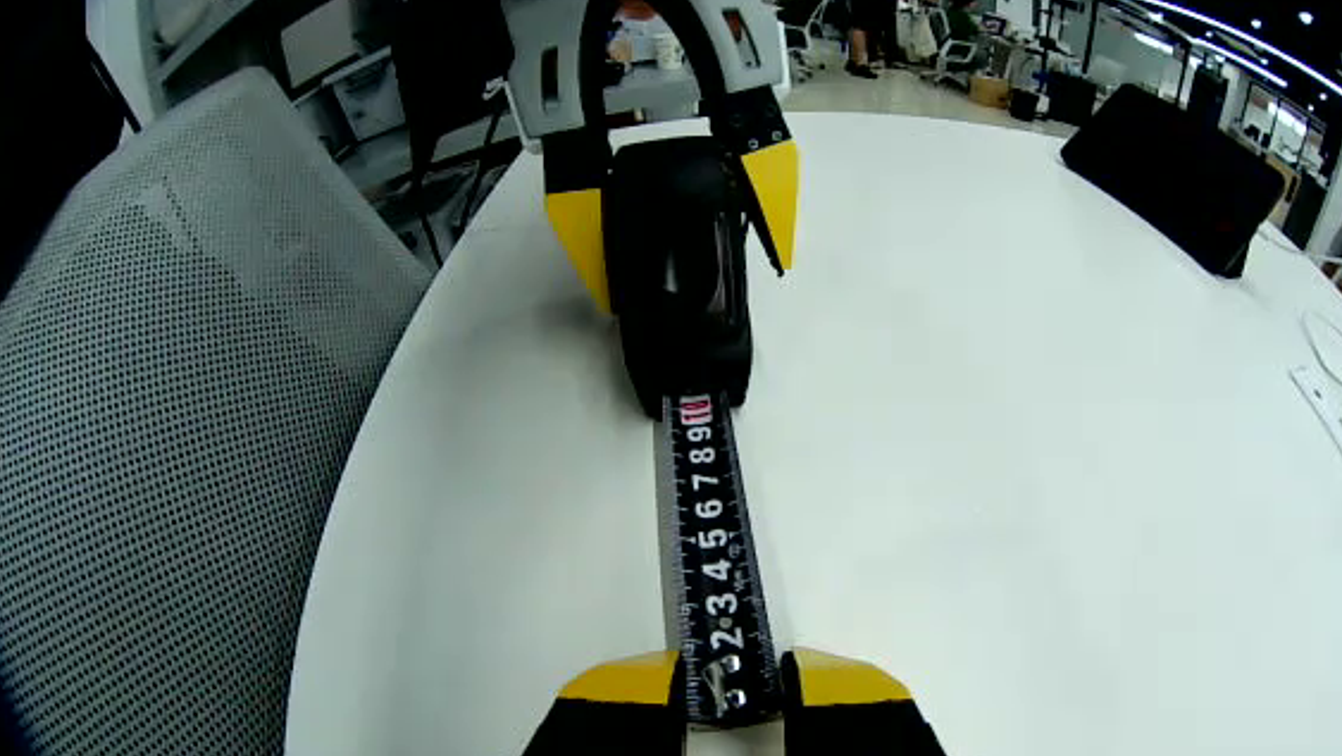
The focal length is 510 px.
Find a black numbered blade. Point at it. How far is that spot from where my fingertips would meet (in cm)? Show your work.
Where the fingertips would meet: pixel (735, 648), depth ≈ 12.5 cm
Black numbered blade: pixel (725, 618), depth ≈ 12.3 cm
Ahead = object depth − fingertip depth = 12.3 − 12.5 = -0.2 cm
Right of the fingertips ≈ -0.3 cm
Down from the fingertips ≈ -1.0 cm
Total distance = √(ahead² + right² + down²) = √((-0.2)² + (-0.3)² + (-1.0)²) = 1.1 cm
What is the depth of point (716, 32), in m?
0.132
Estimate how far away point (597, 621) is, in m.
0.135
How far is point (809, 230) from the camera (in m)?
0.279
